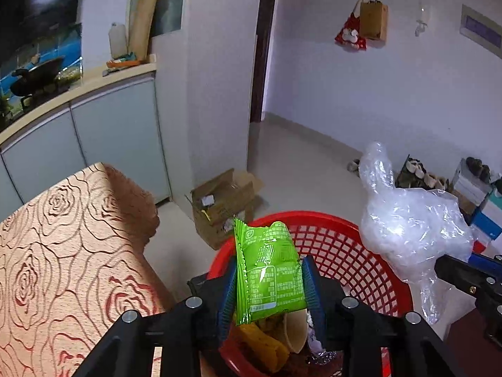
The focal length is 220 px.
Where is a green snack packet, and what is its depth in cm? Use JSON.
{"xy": [269, 268], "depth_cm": 10.1}
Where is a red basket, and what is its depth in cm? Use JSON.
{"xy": [331, 238], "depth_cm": 26.0}
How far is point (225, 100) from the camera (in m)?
0.747
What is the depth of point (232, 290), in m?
0.090
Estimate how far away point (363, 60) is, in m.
1.264
